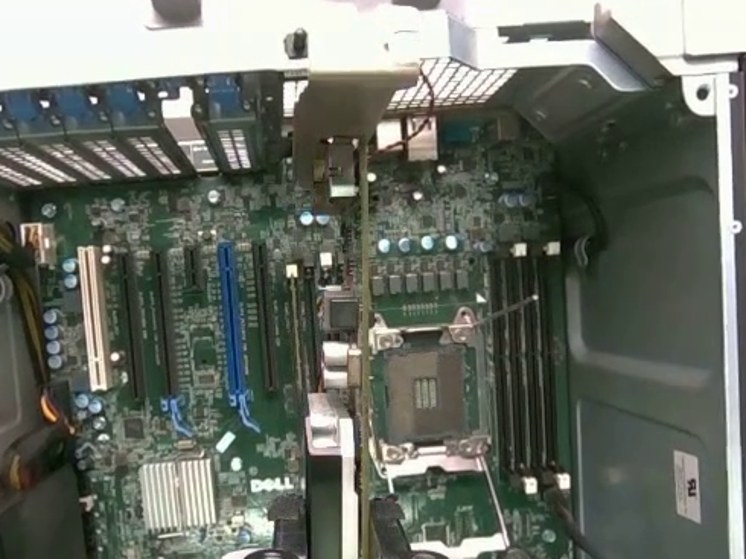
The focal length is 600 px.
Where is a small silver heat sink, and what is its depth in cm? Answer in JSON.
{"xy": [177, 494], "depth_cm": 36.7}
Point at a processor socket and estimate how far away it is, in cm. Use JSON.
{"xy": [422, 393], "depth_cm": 37.0}
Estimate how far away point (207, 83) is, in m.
0.242
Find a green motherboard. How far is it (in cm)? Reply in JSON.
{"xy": [197, 340], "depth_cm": 36.6}
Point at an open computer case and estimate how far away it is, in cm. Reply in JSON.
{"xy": [644, 340], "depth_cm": 29.6}
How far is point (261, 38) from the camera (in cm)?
21.3
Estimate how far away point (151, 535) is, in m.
0.371
